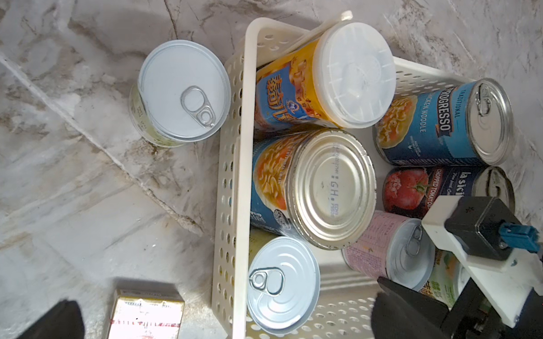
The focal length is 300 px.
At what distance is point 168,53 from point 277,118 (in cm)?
9.7

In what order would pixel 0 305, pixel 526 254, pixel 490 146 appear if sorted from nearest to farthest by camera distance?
pixel 0 305
pixel 526 254
pixel 490 146

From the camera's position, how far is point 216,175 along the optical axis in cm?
30.1

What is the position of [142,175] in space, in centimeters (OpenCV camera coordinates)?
(-11.8, 0.5, 26.2)

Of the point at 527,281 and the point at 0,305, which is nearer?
the point at 0,305

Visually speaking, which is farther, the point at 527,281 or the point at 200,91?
the point at 527,281

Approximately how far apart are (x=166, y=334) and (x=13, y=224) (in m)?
0.149

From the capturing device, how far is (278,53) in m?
0.262

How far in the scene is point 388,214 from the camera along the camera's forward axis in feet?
1.199

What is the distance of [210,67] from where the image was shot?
0.766ft

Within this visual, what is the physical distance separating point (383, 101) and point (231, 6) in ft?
0.632

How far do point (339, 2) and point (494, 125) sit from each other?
8.55 inches

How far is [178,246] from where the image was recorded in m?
0.281

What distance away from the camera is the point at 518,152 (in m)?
0.619

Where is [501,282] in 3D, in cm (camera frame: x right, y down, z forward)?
(15.9, 7.3, 25.0)

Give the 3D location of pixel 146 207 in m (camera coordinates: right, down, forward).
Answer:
(-0.115, 0.032, 0.265)

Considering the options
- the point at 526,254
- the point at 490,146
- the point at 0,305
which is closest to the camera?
the point at 0,305

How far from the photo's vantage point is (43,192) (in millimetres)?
221

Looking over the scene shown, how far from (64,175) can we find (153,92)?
103 mm

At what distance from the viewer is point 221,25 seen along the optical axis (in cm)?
30.2

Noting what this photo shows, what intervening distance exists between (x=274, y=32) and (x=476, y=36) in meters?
0.476

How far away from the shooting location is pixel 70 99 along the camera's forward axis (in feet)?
0.753

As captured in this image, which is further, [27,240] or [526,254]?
[526,254]
